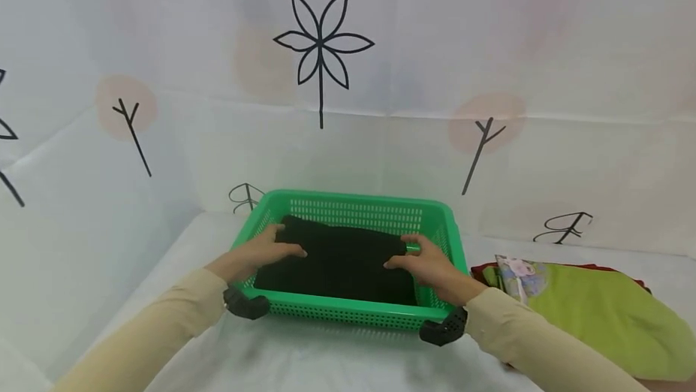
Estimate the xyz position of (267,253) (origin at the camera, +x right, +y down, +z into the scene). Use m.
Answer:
(-0.107, 0.085, 0.467)

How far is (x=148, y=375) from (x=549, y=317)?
0.51 m

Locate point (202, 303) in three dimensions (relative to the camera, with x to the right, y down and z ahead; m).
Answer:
(-0.160, 0.131, 0.387)

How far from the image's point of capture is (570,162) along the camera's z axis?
0.57 m

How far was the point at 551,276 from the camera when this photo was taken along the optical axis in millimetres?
558

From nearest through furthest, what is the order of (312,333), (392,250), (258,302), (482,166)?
(258,302)
(312,333)
(482,166)
(392,250)

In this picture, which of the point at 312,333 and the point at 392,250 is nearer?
the point at 312,333

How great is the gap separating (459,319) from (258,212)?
370 mm

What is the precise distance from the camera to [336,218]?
683 mm

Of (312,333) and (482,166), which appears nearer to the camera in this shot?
(312,333)

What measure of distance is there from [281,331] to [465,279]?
0.950ft

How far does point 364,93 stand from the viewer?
526 mm

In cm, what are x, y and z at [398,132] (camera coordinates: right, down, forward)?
(8.2, -11.4, 57.0)

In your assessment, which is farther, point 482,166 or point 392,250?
point 392,250

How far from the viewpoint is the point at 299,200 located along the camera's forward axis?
27.13 inches

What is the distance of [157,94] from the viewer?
1.984 feet

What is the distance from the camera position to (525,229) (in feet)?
2.27

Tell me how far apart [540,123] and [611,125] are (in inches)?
3.76

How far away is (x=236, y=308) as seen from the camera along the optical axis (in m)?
0.42

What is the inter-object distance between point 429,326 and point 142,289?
485 mm

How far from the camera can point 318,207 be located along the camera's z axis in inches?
27.09

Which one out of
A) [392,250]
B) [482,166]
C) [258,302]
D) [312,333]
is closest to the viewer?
[258,302]

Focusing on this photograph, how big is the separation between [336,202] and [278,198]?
4.43 inches
